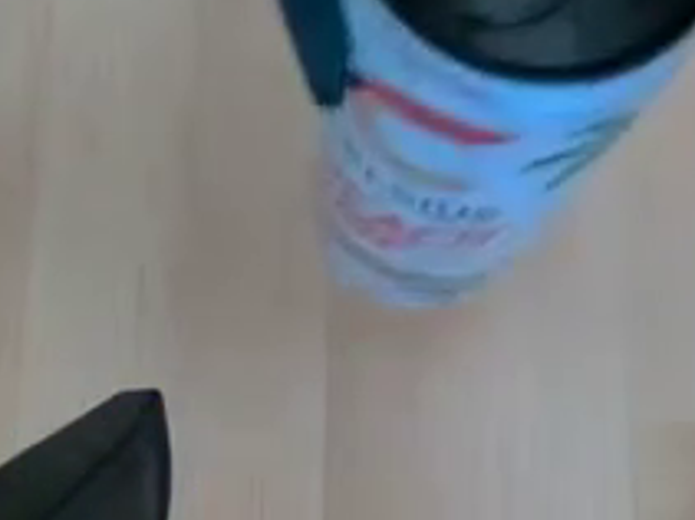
### camera distance: the surface at (21, 123) less than the surface at (123, 432)? (Y/N)
N

### What is the distance between the surface at (21, 123) and the surface at (617, 235), measured point to point? Roughly is fine. Use a full sentence.
The surface at (21, 123) and the surface at (617, 235) sit about 0.20 meters from each other.

### The surface at (123, 432) to the surface at (120, 192), how far? Roughly is fine. Use a full sentence.
distance from the surface at (123, 432) to the surface at (120, 192) is roughly 0.26 meters

### Let me know the depth of the surface at (258, 195). Roughly is fine. Use a full sentence.
The picture puts the surface at (258, 195) at a depth of 0.35 meters.

### How do the surface at (21, 64) and the surface at (604, 100) compare, which is closer to the camera? Use a full sentence.
Of the surface at (21, 64) and the surface at (604, 100), nearest the camera position is the surface at (604, 100).

### Estimate the true distance between the surface at (604, 100) and the surface at (258, 195). Roughly is fine. Use a full sentence.
The vector from the surface at (604, 100) to the surface at (258, 195) has a length of 0.21 meters.

### Give me the range from the camera to the surface at (617, 235). Roughly is fine. Use a full sentence.
From where the picture was taken, the surface at (617, 235) is about 0.34 meters away.

### What is the distance between the camera and the surface at (120, 192)? Roughly is fine. Use a full sentence.
From the lens, the surface at (120, 192) is about 0.35 meters away.

